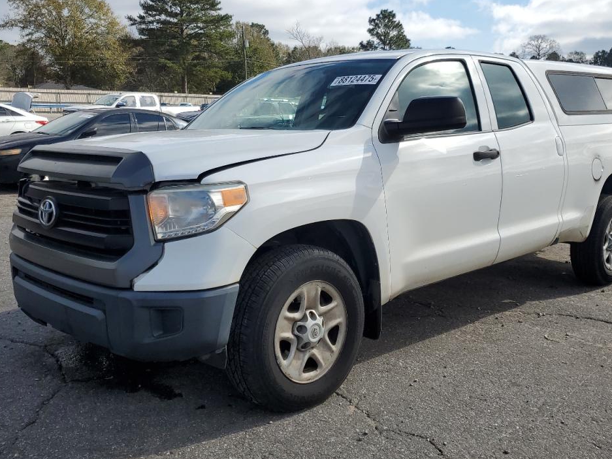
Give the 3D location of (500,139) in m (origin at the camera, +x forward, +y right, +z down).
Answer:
(4.27, 1.33, -0.62)

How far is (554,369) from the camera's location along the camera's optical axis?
12.6 ft

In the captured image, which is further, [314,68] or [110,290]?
[314,68]

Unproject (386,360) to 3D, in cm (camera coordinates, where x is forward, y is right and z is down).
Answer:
(395, 51, 83)

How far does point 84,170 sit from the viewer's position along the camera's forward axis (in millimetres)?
3051

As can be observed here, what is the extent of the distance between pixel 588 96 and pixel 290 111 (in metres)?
2.93

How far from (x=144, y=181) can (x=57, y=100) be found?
4911 cm

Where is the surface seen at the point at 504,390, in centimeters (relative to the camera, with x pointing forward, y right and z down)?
(354, 113, 91)

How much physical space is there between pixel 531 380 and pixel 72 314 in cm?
258

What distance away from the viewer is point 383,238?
138 inches

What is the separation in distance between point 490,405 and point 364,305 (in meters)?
0.87

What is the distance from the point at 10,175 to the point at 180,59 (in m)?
67.5

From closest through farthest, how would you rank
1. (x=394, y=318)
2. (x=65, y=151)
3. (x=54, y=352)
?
1. (x=65, y=151)
2. (x=54, y=352)
3. (x=394, y=318)

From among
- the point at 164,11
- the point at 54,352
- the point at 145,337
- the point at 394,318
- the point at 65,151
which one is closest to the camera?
the point at 145,337

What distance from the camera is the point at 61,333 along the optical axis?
4.37 m

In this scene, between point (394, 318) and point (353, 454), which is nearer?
point (353, 454)

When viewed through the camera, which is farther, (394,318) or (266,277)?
(394,318)

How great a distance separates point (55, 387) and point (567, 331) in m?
3.45

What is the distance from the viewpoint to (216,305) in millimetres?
2802

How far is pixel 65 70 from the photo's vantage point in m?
68.9

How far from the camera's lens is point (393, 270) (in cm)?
359

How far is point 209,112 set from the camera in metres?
4.63

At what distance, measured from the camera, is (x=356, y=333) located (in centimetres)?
340
